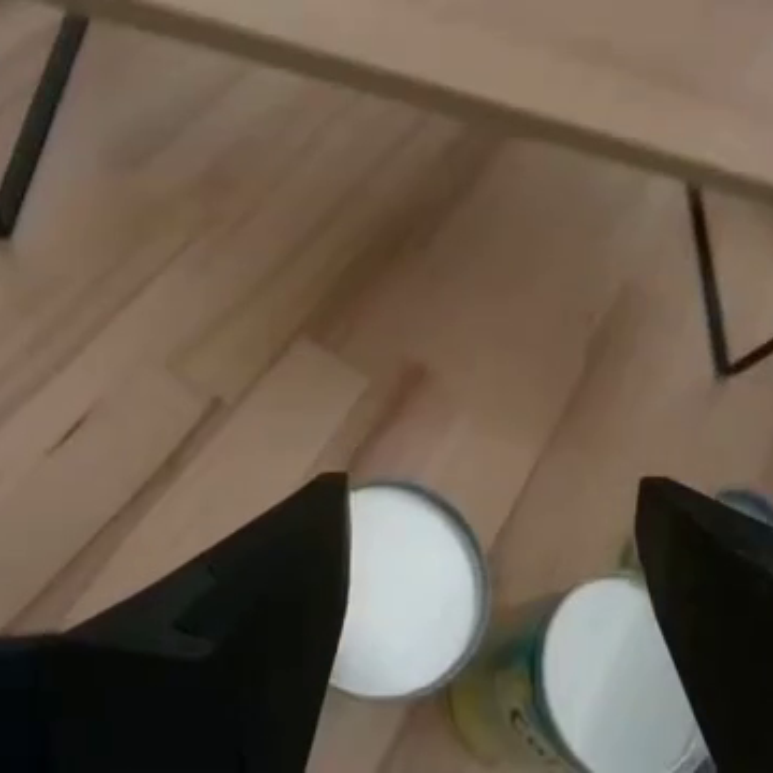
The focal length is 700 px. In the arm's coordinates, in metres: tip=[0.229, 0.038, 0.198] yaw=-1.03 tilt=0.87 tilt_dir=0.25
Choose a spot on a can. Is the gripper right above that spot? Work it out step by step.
Can: pixel (565, 696)
Where the gripper would land: (309, 660)
Error right in the picture: about 0.067 m
Error up in the picture: about -0.019 m
Picture right, in the arm's axes = (cos(yaw), sin(yaw)) = (cos(-1.03), sin(-1.03)) = (0.515, -0.857)
Picture up, in the arm's axes = (-sin(yaw), cos(yaw)) = (0.857, 0.515)
Move = error right * picture right + error up * picture up = 0.067 * (0.515, -0.857) + (-0.019) * (0.857, 0.515) = (0.018, -0.067) m
Target = tip + move = (0.229, 0.038) + (0.018, -0.067) = (0.247, -0.029) m
Length of the move = sqrt(0.018^2 + (-0.067)^2) = 0.069 m
Lined up (within 0.02 m)? 0.069 >= 0.02, so no
